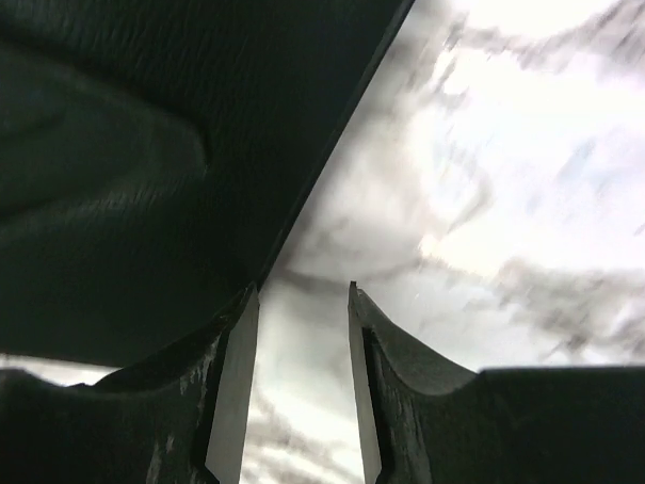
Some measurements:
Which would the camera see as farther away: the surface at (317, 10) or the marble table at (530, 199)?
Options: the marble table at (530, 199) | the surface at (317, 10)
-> the marble table at (530, 199)
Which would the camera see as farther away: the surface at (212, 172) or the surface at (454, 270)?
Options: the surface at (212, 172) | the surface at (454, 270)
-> the surface at (454, 270)
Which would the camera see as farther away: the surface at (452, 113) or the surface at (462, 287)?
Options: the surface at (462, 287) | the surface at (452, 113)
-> the surface at (462, 287)
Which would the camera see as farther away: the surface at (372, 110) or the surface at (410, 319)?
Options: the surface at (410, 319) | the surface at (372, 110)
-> the surface at (410, 319)
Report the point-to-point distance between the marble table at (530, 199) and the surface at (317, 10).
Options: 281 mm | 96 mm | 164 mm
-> 96 mm
